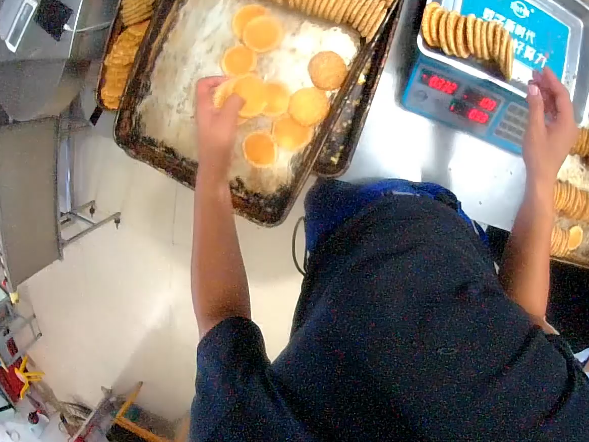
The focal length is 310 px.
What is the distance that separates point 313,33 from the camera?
46.9cm

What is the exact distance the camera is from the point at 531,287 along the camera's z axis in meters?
0.348

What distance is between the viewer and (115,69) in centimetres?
53.1

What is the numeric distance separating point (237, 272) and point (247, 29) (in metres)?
0.418

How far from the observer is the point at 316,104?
50.4cm

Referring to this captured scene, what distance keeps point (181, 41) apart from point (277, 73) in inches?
8.36

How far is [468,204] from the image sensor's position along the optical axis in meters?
0.613

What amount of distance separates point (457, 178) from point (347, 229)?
32.0 centimetres

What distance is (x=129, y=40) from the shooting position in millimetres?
503

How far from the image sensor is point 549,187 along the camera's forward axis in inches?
12.21

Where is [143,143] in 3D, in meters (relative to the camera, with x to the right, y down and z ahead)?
(-0.316, -0.155, 0.576)

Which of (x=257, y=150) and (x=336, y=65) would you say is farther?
(x=257, y=150)

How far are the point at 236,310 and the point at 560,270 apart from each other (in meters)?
0.746

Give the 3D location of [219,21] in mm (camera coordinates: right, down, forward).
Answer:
(-149, -371, 488)

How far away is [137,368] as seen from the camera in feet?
7.724

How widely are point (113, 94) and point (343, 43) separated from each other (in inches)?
19.58

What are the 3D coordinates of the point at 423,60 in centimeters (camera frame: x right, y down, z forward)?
(22.1, -27.6, 45.4)

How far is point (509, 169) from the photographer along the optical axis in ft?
1.894

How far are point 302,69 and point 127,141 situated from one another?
1.271ft
